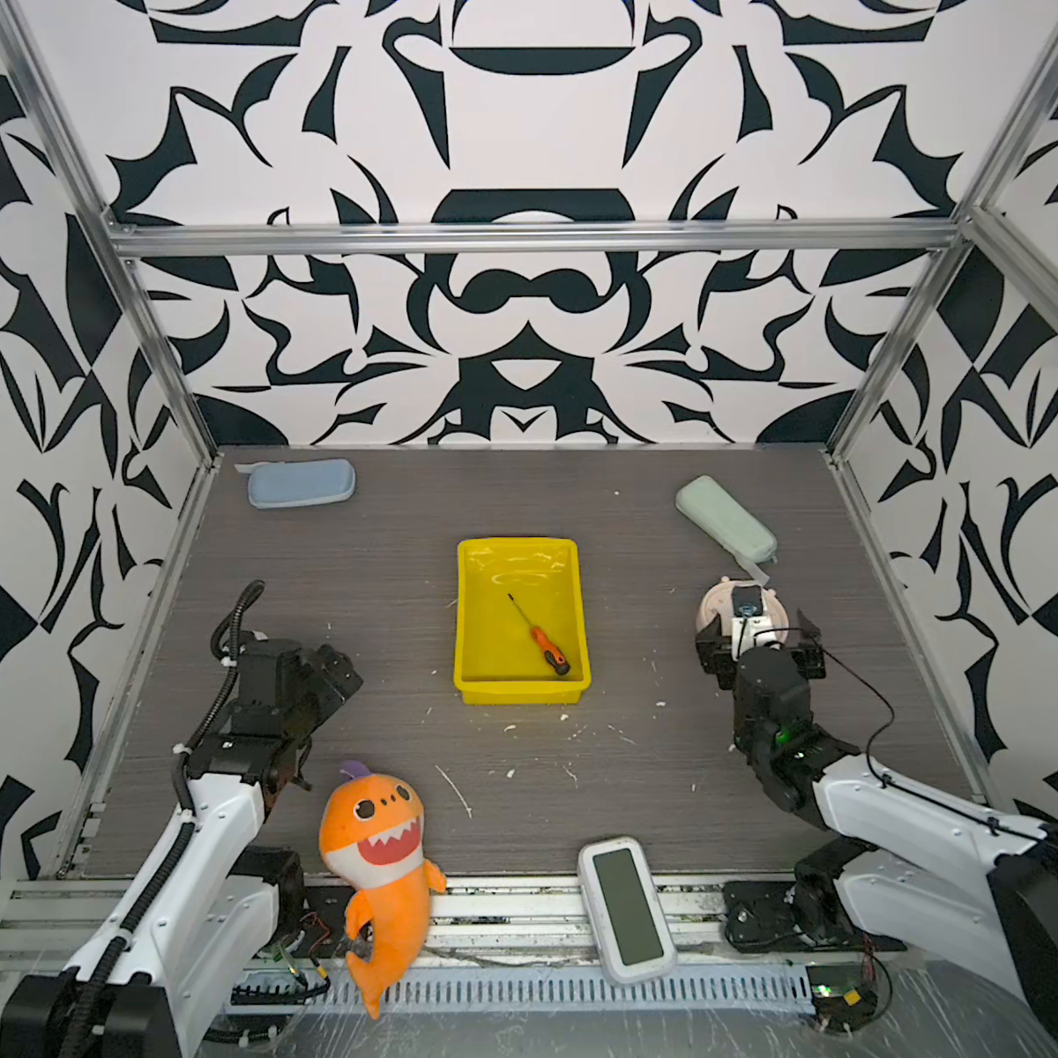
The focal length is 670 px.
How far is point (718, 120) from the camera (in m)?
0.853
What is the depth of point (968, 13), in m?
0.763
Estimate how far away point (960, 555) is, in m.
0.965
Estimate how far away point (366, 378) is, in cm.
116.6
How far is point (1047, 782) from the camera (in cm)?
81.1
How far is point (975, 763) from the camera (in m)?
0.921
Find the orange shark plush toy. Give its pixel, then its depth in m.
(371, 826), 0.741 m
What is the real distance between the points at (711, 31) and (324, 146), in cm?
49.2
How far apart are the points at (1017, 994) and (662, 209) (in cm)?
91.7
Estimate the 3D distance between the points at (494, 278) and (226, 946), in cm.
88.9
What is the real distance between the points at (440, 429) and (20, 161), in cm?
70.1
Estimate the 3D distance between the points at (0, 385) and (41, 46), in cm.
40.6
